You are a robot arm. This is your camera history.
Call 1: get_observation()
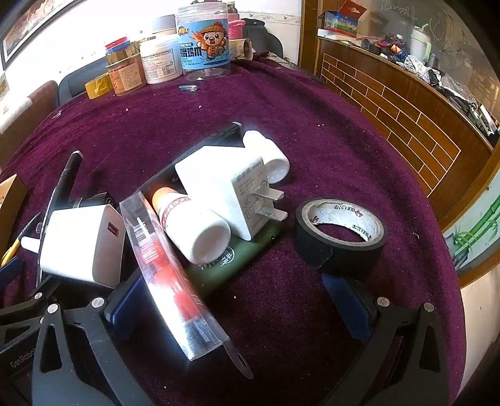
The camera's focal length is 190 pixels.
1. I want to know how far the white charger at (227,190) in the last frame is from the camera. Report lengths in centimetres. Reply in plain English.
It's 8.7 centimeters away.
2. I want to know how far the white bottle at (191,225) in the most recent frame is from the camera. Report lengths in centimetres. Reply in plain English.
9.0 centimeters, roughly.
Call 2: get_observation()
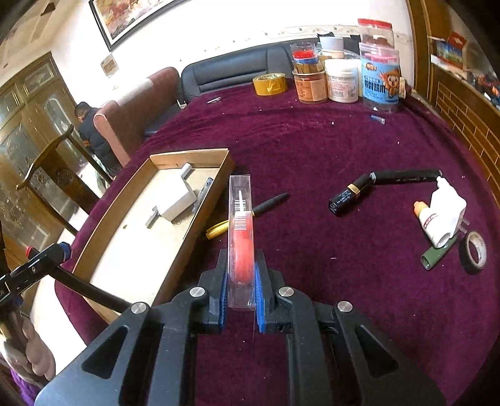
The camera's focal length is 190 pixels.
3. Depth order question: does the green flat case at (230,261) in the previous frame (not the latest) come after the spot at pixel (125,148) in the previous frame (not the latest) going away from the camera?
nope
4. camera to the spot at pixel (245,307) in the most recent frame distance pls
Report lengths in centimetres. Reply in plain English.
The camera is 8.7 centimeters from the spot at pixel (245,307) in the most recent frame.
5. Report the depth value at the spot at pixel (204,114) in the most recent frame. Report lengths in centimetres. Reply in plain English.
About 54.4 centimeters.
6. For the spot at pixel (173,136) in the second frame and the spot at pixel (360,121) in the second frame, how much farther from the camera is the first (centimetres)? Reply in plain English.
18.2 centimeters, approximately.
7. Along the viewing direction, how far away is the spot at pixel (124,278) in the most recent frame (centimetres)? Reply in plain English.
Roughly 23.8 centimeters from the viewpoint.
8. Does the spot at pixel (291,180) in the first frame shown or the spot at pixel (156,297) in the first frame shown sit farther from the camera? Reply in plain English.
It would be the spot at pixel (291,180) in the first frame shown.
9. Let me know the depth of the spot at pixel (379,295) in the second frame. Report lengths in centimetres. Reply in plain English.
About 14.0 centimeters.
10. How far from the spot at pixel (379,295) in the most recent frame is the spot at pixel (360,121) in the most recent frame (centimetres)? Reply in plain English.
I get 34.0 centimeters.
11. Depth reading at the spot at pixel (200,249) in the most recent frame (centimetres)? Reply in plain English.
Roughly 23.9 centimeters from the viewpoint.
